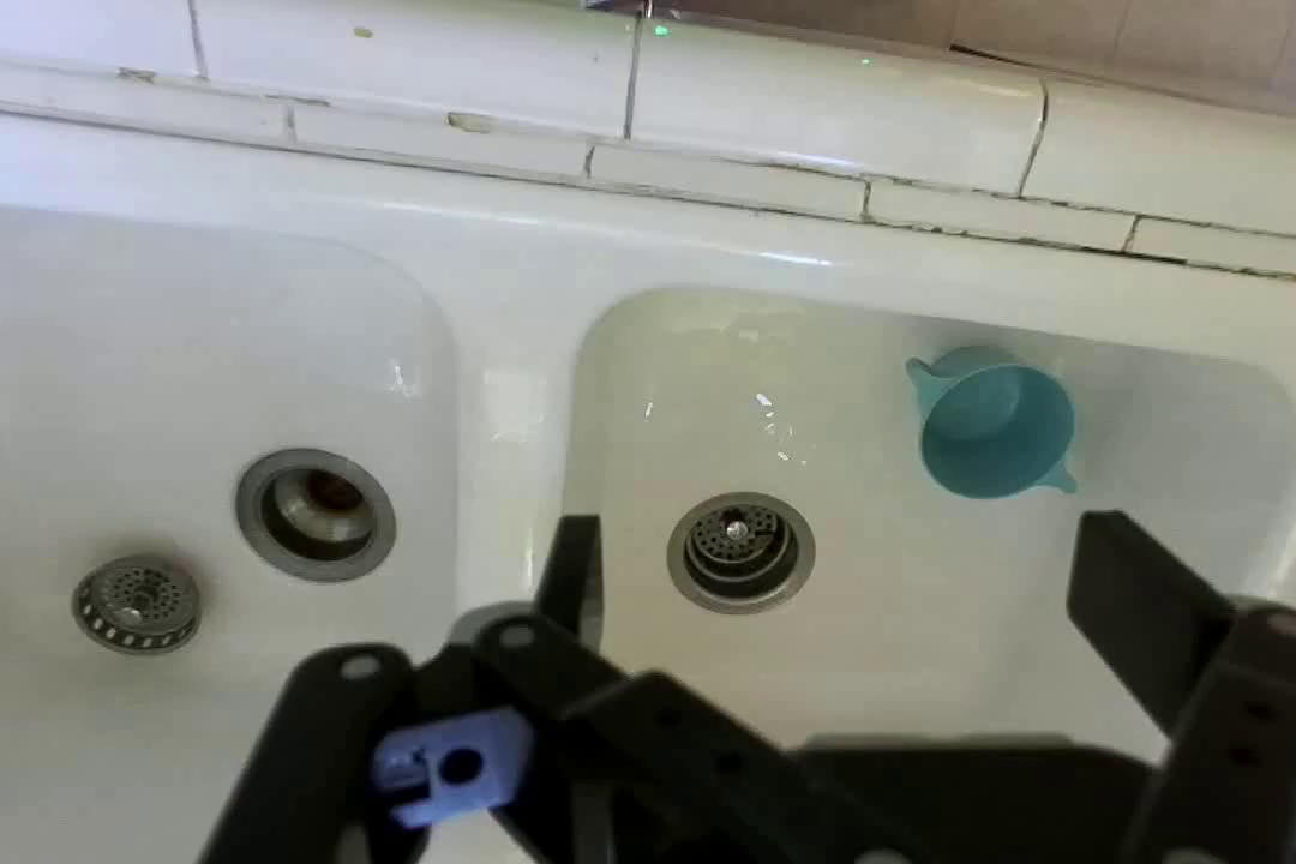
Q1. If the robot was trying to centre the one-handled blue cup at pixel [994, 406], did its aim overshoot to the right? Answer in JSON.
A1. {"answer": "no"}

Q2. If the image were wrongly displayed as its mirror image, which way would one look from the one-handled blue cup at pixel [994, 406] to find the drain at pixel [744, 544], left or right? Answer in JSON.
A2. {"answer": "right"}

